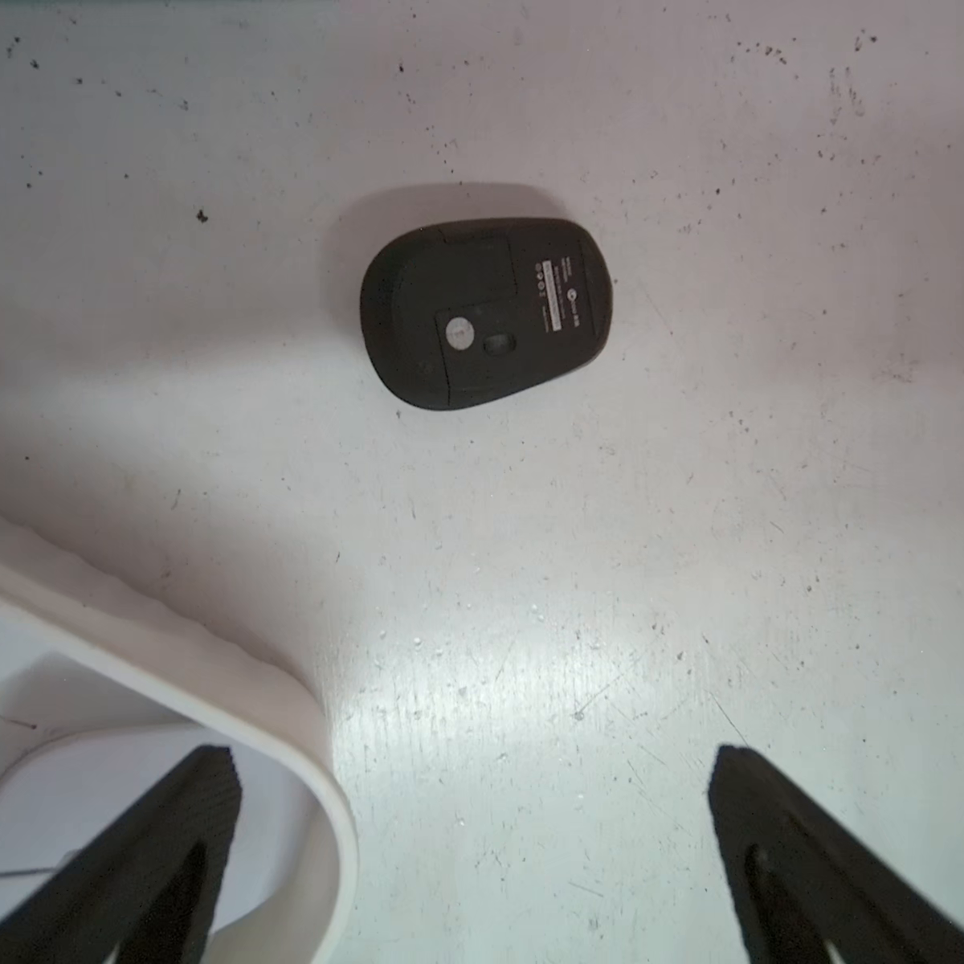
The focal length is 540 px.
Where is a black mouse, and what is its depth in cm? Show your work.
Pixel: (486, 299)
Edges: (363, 333), (610, 284)
Size in the image = sqrt((610 - 363)^2 + (333 - 284)^2) = 252 px
Real size ≈ 9.2 cm
Depth = focal length * real size / size in the image = 540 * 9.2 / 252 = 19.7 cm
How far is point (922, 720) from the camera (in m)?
0.291
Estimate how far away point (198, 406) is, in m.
0.198
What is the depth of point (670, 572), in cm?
24.8
